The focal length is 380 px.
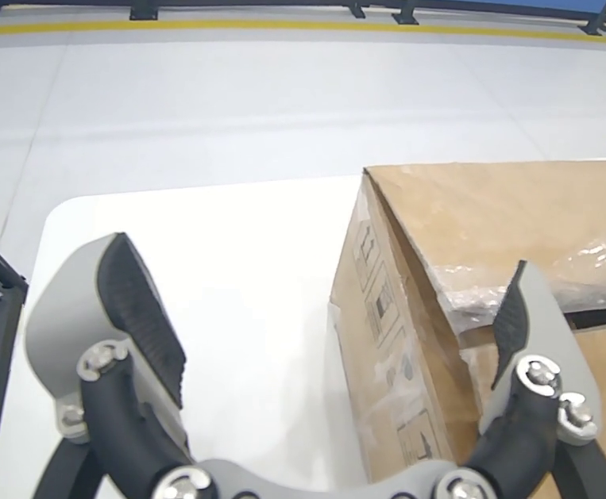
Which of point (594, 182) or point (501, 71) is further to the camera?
point (501, 71)

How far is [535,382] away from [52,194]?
4.692 feet

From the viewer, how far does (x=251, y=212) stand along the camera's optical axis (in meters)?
0.41

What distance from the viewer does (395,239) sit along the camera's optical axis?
0.20 metres

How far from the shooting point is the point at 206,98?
5.189 feet

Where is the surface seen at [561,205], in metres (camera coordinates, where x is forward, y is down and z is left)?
(0.209, -0.025, -0.150)

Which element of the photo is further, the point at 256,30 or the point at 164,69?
the point at 256,30

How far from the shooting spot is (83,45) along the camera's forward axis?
1770 millimetres

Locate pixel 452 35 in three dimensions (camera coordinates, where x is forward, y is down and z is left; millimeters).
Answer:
(2150, -1270, -879)

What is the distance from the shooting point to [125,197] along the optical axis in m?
0.41

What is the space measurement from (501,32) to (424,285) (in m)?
2.77

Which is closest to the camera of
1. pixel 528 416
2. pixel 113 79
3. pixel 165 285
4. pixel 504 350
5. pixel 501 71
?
pixel 528 416

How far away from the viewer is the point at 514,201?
0.21m

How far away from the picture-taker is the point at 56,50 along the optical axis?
1723 mm

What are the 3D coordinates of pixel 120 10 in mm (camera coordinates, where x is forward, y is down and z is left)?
(1959, -1248, 958)

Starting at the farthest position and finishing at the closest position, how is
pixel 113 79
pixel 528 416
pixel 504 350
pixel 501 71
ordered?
pixel 501 71
pixel 113 79
pixel 504 350
pixel 528 416

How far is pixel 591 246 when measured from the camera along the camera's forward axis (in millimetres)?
183

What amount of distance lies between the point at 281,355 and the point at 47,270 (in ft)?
0.75

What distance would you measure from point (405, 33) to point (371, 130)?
3.271 ft

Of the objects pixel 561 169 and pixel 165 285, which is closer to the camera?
pixel 561 169

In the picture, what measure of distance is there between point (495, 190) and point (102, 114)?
5.293ft

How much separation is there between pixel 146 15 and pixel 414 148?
5.163ft

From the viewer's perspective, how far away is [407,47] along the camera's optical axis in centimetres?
200.2
